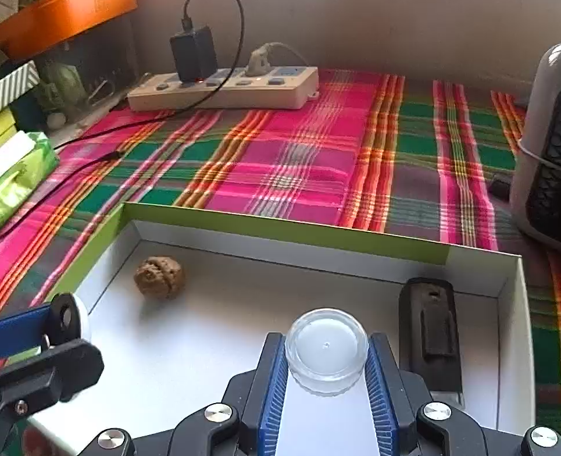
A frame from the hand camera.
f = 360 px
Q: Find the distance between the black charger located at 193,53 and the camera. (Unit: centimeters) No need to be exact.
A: 39 cm
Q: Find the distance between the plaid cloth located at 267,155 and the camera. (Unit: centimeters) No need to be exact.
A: 30 cm
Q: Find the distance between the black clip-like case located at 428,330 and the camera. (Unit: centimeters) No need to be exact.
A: 14 cm
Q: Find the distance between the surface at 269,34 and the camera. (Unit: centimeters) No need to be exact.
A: 48 cm
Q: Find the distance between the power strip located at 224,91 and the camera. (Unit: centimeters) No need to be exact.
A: 39 cm
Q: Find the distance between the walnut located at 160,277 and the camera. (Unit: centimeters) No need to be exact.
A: 19 cm
